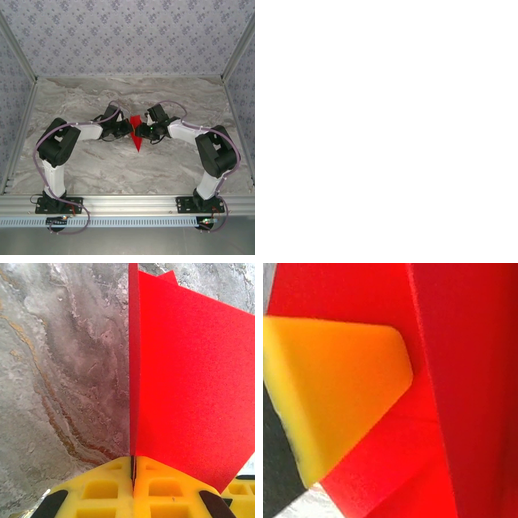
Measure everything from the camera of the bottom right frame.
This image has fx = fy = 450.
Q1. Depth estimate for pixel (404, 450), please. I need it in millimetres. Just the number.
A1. 125

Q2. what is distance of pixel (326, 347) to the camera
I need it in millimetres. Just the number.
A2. 95

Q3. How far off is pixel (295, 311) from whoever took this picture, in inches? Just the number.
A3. 5

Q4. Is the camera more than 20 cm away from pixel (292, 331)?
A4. no

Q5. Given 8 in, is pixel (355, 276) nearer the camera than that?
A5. yes

